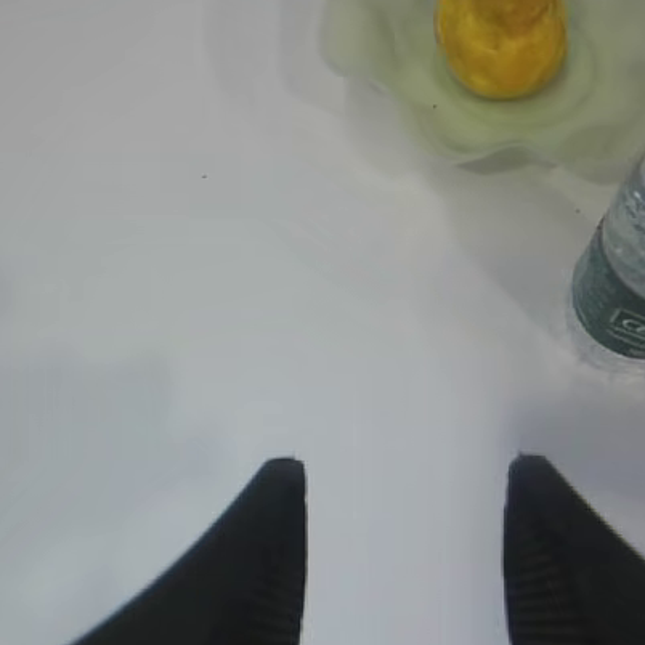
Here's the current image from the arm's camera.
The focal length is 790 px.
Tapping the yellow pear on its right edge sends it which way, toward the centre or away from the centre of the image? Answer in JSON.
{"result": "toward the centre"}
Suppose a toy car drives from the yellow pear straight to the photo's right side. Does it have to cross the middle of the photo? Answer in JSON.
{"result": "no"}
